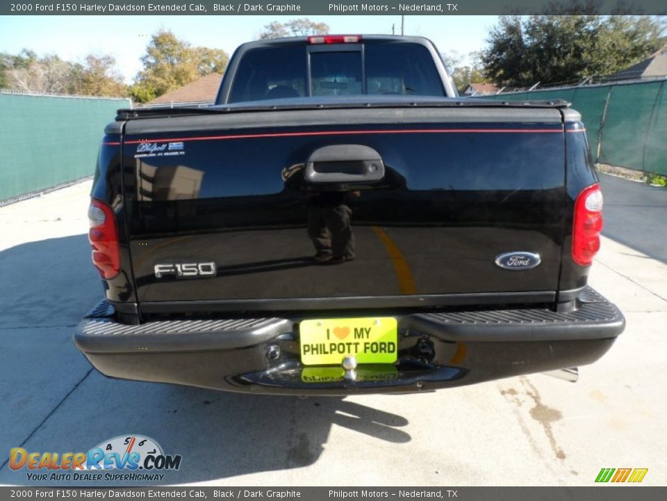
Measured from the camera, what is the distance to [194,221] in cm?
206

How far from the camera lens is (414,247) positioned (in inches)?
83.0

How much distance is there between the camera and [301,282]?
214cm

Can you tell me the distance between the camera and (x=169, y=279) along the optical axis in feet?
6.98

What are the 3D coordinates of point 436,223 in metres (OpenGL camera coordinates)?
(0.44, 0.11, -2.07)

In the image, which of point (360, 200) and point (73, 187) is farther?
point (73, 187)

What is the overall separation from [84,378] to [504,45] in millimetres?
37448

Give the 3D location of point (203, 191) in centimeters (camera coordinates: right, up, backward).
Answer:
(-54, 24, -204)

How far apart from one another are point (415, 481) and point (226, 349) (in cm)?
115

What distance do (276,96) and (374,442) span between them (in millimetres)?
2663

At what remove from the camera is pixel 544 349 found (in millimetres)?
2105

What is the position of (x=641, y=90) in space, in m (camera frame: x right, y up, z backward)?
(6.79, 3.53, -10.80)

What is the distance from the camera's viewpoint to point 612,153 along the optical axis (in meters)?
12.2

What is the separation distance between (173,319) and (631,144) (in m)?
12.1

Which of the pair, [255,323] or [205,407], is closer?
[255,323]

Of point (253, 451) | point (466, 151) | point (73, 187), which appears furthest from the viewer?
point (73, 187)

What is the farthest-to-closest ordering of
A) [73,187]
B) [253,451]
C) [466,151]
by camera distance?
[73,187] → [253,451] → [466,151]

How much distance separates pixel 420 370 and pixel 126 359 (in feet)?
4.21

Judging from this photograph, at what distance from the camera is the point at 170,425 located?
113 inches

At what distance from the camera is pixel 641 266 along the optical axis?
5281 mm

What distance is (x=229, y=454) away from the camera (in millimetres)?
2617

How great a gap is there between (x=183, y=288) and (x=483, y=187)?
53.2 inches

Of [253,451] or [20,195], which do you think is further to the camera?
[20,195]
